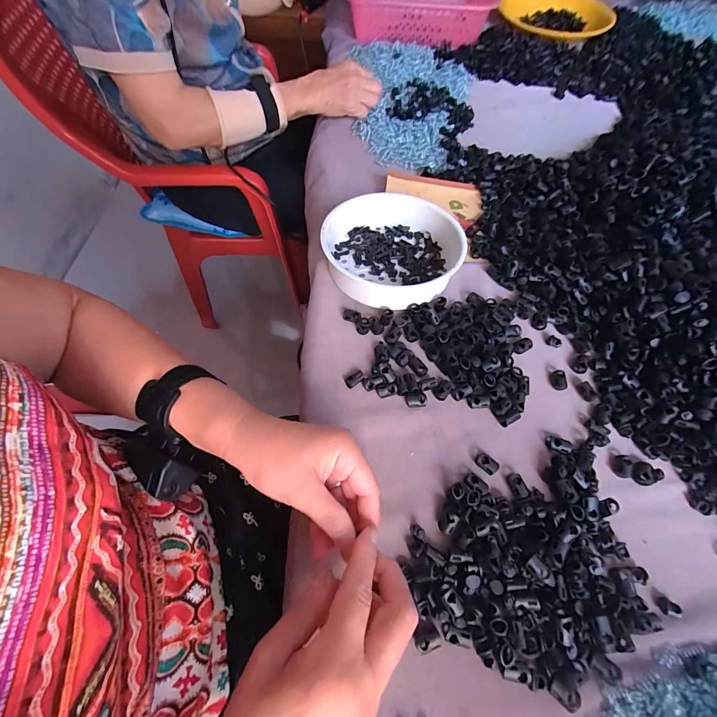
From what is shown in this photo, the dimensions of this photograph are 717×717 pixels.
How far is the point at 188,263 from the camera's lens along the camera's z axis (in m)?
0.784

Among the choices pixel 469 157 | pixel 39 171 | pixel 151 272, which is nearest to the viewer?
pixel 469 157

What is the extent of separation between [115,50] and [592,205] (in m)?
0.618

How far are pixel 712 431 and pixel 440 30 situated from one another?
0.806 metres

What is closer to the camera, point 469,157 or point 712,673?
point 712,673

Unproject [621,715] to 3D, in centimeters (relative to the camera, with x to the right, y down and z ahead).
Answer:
(18.7, 25.4, 23.8)

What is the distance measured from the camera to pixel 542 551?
0.878 feet

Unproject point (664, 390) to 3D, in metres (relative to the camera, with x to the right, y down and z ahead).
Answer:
(0.296, 0.031, 0.324)

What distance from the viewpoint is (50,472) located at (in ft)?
0.577

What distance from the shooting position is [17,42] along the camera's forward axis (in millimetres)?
478

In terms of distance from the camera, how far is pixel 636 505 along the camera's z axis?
0.302 meters

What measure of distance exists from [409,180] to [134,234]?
3.749 ft

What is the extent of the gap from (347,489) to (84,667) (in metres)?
0.170

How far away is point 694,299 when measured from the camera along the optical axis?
1.074ft

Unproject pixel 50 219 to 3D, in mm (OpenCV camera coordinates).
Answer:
(-990, -449, 1078)

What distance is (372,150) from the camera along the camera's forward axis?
54.6cm

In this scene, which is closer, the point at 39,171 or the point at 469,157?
the point at 469,157

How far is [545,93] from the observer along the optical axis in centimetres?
62.7

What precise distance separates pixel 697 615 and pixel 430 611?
0.214 meters

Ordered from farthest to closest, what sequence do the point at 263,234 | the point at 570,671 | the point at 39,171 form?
1. the point at 39,171
2. the point at 263,234
3. the point at 570,671

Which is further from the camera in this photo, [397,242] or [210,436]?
[397,242]

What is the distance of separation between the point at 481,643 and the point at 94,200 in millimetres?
1530

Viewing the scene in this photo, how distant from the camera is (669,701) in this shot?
0.238 m
